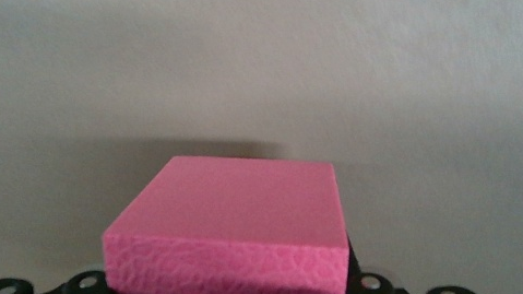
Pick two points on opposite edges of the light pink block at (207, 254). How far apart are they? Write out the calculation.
True span ≈ 6.0 cm
Endpoints: (105, 254), (347, 254)
Apparent span = 347 − 105 = 242 px
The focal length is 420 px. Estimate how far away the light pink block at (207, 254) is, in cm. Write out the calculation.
Distance from the camera = focal length × true span / apparent span = 420 × 6.0 / 242 = 10.4 cm
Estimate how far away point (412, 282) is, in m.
0.203
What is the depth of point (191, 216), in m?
0.113
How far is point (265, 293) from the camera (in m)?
0.103
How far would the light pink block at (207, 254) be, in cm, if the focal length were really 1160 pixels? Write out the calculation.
Distance from the camera = focal length × true span / apparent span = 1160 × 6.0 / 242 = 28.8 cm
